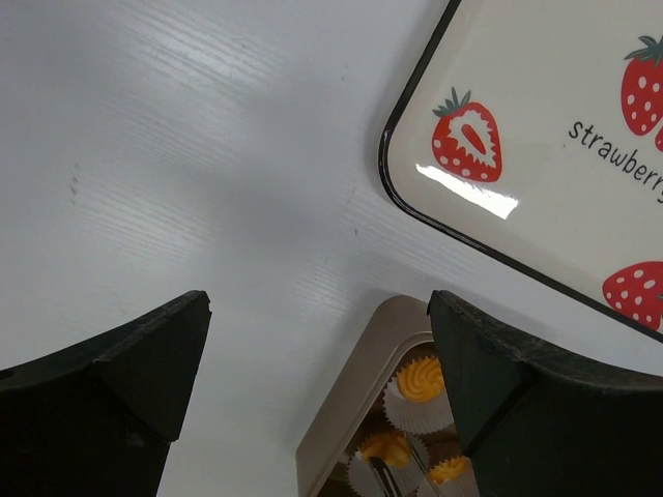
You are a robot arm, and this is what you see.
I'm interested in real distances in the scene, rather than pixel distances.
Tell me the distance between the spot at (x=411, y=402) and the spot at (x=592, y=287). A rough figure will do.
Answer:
7 inches
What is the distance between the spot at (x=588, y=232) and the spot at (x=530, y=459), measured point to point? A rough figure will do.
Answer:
11 inches
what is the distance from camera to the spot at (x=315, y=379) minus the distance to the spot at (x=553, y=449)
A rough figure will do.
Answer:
10 inches
